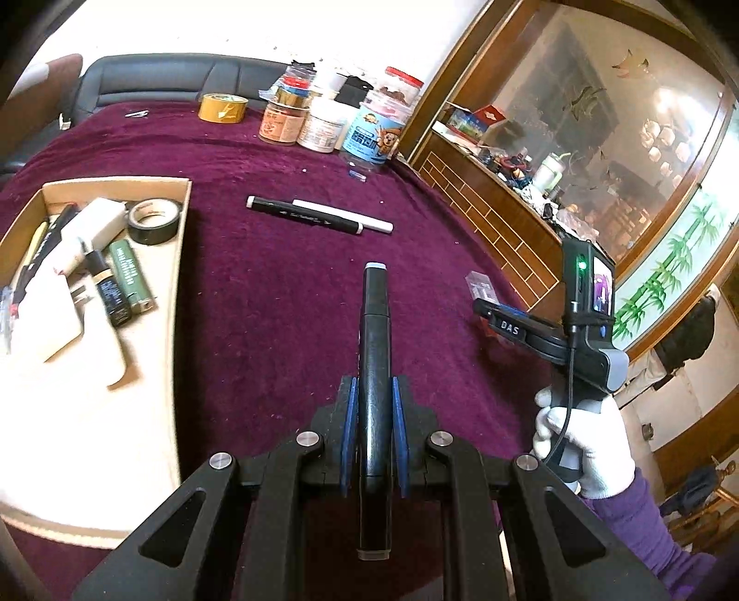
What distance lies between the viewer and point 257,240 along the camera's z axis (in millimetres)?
263

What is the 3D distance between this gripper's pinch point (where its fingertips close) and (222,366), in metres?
0.10

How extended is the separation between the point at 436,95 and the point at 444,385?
1.75 m

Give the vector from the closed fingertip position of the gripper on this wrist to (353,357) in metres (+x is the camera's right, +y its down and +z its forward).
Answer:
(-0.013, 0.001, 0.097)

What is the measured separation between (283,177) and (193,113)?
361mm

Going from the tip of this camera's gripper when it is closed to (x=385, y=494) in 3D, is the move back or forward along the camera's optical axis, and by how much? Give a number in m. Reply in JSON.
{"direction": "back", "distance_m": 0.043}

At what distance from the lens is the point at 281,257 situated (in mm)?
263

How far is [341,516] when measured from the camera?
0.14 meters

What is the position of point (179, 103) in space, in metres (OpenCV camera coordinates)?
(-0.463, -0.507, 0.427)

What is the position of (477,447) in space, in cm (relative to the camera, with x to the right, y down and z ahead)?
(9.7, 12.1, 22.3)

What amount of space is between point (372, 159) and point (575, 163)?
96.5cm

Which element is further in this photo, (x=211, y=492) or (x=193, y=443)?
(x=193, y=443)

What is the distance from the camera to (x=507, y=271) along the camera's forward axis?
998 mm

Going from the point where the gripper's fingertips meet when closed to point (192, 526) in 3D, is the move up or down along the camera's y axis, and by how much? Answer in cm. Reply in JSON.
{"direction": "down", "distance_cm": 1.9}

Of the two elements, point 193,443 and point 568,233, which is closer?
point 193,443

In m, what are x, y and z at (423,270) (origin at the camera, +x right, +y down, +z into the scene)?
(0.072, -0.057, 0.373)

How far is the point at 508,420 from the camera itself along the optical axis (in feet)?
0.86

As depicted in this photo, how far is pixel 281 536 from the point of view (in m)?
0.04

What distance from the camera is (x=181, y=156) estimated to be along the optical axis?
297 millimetres

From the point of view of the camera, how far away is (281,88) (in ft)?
1.23

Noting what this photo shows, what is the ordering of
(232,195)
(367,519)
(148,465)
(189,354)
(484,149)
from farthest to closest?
(484,149), (232,195), (189,354), (148,465), (367,519)

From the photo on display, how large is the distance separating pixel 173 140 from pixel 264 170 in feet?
0.61

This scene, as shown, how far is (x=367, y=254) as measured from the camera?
1.099 ft

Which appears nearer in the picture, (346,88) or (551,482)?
(551,482)

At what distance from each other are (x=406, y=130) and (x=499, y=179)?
0.84m

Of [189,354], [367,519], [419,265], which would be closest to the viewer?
[367,519]

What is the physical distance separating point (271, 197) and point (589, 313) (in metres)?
0.36
